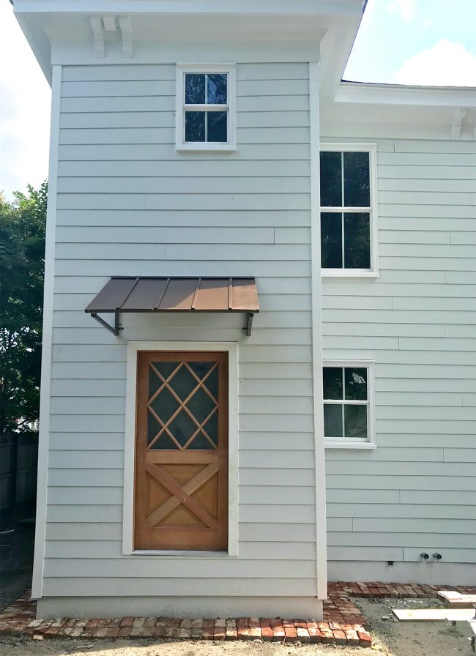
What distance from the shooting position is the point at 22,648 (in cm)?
453

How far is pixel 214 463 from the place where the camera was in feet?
17.3

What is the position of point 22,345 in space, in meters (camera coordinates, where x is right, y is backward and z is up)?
(-3.83, -9.85, -0.31)

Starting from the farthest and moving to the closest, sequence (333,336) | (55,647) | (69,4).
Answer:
1. (333,336)
2. (69,4)
3. (55,647)

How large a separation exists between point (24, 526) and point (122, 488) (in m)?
4.55

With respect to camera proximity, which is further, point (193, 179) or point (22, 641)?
point (193, 179)

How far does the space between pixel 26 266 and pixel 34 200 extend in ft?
7.65

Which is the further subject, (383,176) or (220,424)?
(383,176)

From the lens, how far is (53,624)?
4.91 meters

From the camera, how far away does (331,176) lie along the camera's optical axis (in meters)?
7.15

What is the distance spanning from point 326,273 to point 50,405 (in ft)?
11.6

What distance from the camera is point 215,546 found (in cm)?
518

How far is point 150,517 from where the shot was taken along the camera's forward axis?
5199 mm

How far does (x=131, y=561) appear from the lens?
5090 mm

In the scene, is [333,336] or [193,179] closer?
[193,179]

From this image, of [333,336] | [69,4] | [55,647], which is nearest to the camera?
[55,647]

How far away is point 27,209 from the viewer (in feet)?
34.3

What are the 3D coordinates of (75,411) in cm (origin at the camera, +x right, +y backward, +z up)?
(-155, -530, -79)

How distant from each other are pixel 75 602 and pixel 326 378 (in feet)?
11.9

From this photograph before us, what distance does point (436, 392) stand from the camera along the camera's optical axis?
21.9 ft

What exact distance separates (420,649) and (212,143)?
5107 mm

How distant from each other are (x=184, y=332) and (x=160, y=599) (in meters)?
2.45

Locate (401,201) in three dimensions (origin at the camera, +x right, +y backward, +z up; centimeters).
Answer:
(205, -696, 158)
